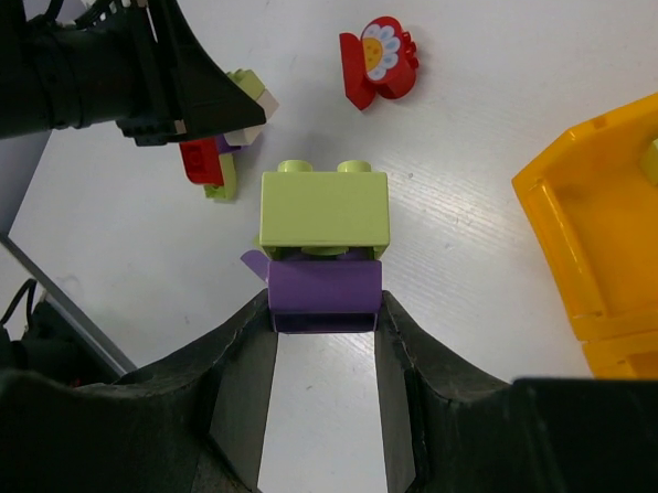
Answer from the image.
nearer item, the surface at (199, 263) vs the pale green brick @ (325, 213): The pale green brick @ (325, 213)
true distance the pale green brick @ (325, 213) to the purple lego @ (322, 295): 2.6 centimetres
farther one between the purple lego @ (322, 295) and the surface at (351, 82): The surface at (351, 82)
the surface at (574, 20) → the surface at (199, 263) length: 41.0 centimetres
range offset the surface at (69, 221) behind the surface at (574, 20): 27.8 centimetres
